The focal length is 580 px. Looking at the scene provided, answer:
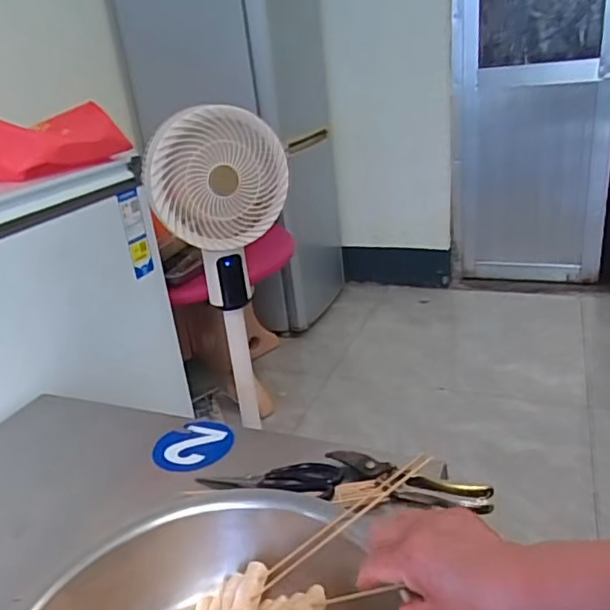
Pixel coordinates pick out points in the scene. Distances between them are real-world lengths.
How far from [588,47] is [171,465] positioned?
192.0 cm

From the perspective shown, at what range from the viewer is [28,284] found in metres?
1.06

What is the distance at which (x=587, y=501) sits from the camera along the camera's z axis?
53.76 inches

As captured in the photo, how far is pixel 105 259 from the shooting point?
1.23 meters

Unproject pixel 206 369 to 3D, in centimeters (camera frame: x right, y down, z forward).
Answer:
(-34.7, 22.6, 203.0)

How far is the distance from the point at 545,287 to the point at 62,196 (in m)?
2.02

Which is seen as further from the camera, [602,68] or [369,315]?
[369,315]

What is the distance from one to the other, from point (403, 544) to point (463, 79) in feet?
6.76

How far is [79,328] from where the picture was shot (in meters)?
1.23

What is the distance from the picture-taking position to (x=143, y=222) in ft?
4.26

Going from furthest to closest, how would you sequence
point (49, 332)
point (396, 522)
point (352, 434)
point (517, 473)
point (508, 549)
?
point (352, 434)
point (517, 473)
point (49, 332)
point (396, 522)
point (508, 549)

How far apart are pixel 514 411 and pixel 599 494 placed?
40.2 cm

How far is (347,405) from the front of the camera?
1.88m

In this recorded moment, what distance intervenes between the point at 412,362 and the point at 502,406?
436 mm

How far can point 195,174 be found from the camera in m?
0.95

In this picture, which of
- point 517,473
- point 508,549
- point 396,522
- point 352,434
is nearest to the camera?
point 508,549

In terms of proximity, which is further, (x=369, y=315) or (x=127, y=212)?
(x=369, y=315)

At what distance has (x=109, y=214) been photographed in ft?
3.89

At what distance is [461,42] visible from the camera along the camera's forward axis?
79.03 inches

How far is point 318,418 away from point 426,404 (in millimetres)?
338

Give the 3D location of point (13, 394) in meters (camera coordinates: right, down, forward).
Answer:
(-0.549, 0.169, 1.087)

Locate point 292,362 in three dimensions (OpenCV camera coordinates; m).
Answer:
(-0.046, 0.213, 2.155)

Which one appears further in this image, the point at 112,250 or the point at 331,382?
the point at 331,382
